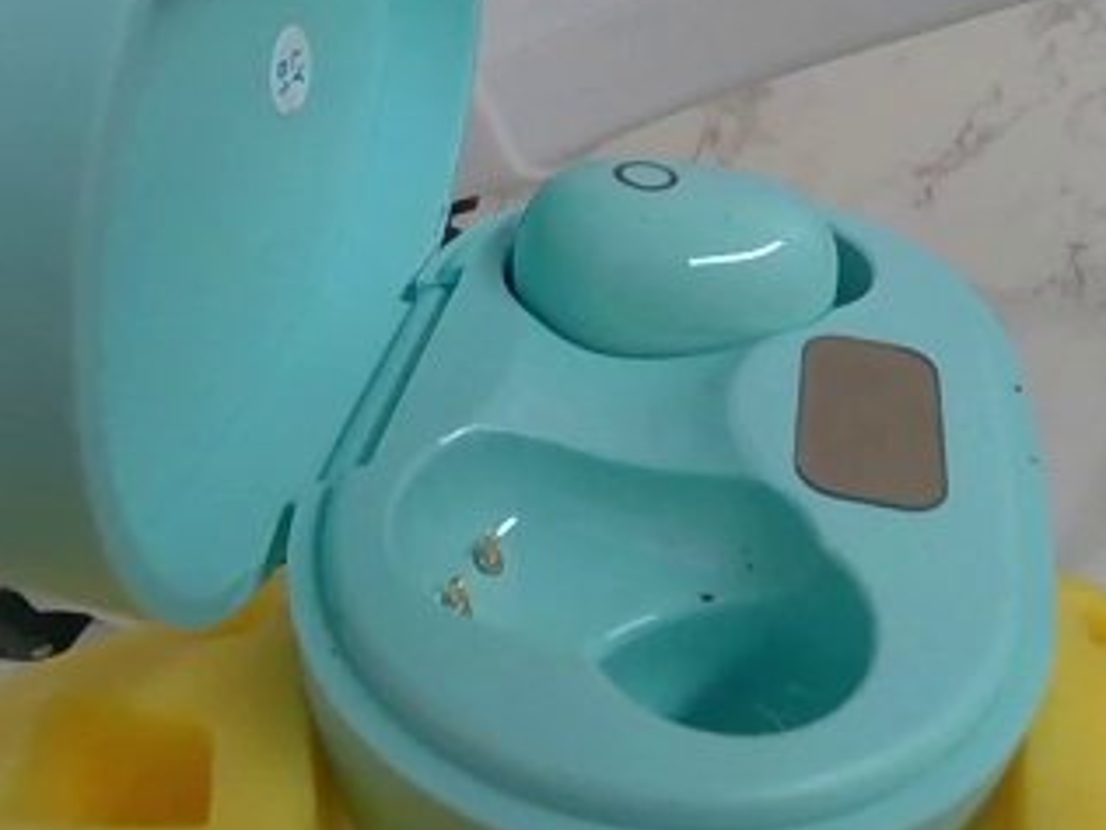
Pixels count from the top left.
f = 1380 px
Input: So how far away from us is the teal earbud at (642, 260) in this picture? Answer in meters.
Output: Approximately 0.092 m.
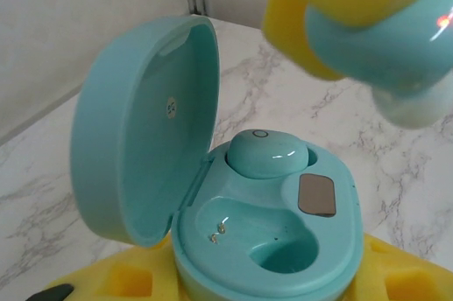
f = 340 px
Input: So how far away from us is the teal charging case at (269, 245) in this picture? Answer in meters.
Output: Approximately 0.074 m.
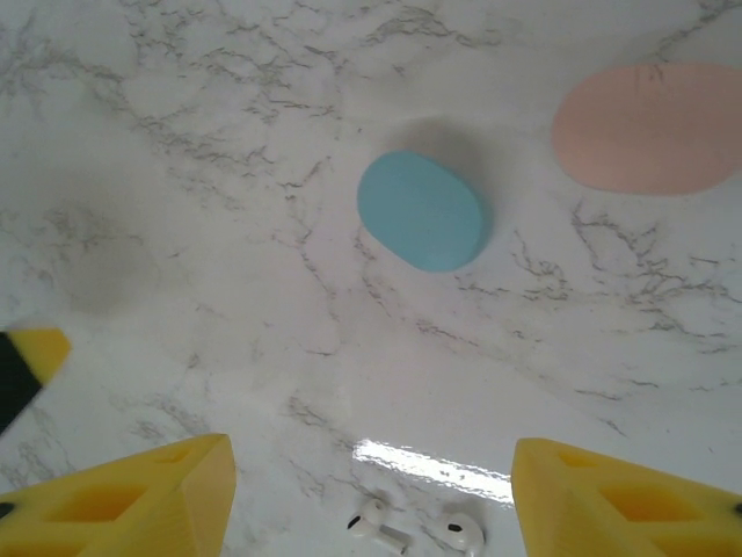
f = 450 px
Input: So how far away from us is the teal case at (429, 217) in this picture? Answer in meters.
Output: Approximately 0.185 m.
